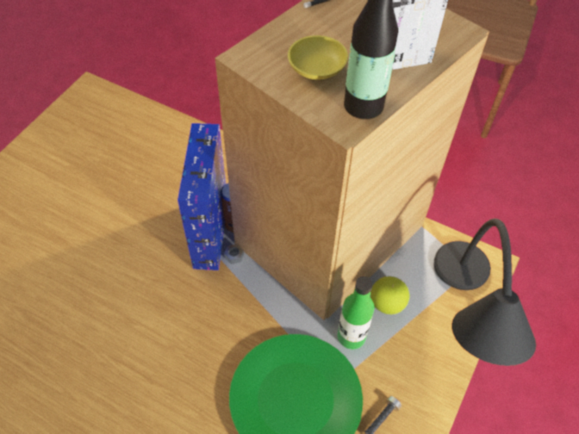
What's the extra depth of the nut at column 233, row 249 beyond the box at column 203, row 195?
roughly 23 cm

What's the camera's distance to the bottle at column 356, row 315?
roughly 118 cm

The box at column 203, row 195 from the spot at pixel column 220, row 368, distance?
roughly 36 cm

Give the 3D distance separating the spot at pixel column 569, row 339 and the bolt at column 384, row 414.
roughly 142 cm

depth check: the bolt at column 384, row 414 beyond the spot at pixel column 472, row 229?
no

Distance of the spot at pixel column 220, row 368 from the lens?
roughly 127 cm

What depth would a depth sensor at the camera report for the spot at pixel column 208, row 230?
roughly 127 cm

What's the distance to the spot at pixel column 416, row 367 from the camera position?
roughly 128 cm

